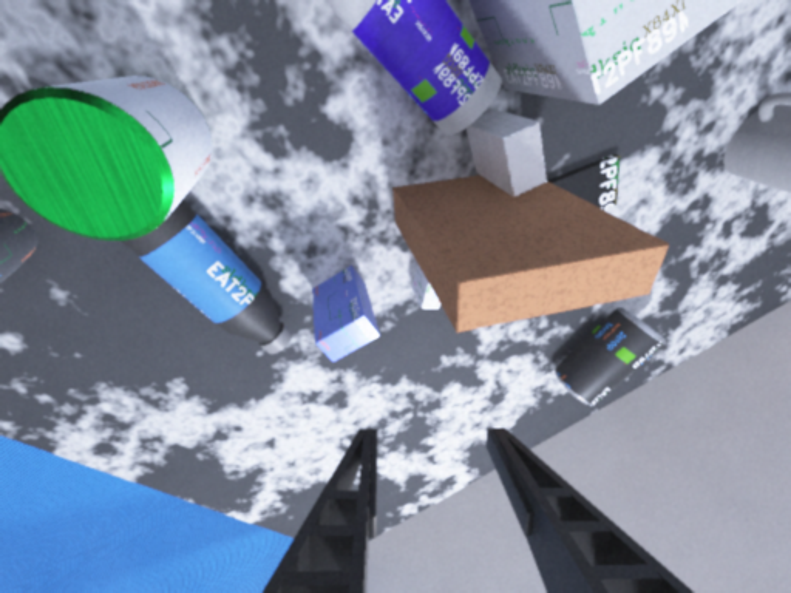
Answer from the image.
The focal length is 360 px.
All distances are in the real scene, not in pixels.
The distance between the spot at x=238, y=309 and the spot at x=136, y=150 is 0.150 meters.
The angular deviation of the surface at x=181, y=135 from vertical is 0°.
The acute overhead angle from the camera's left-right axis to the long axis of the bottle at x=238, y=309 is 62°.
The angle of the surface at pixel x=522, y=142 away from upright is 90°.
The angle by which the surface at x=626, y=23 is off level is 0°.
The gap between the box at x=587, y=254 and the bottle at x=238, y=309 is 0.131 meters.
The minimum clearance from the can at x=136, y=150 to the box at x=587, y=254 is 0.145 meters.
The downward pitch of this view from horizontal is 54°.
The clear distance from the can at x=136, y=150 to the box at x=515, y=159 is 0.201 meters.
